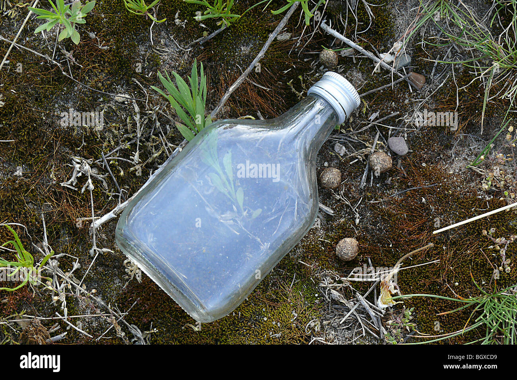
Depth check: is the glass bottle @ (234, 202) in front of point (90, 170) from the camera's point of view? yes
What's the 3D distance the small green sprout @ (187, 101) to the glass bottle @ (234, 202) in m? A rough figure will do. ~0.07 m
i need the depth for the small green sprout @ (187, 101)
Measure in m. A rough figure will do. ~0.31 m
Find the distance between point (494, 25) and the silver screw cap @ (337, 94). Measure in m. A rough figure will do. ~0.14 m
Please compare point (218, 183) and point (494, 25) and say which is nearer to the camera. point (218, 183)
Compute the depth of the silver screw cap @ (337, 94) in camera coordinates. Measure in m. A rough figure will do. ~0.29 m
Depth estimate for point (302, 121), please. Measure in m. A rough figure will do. ~0.31 m
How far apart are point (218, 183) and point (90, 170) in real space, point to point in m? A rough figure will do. ~0.10 m
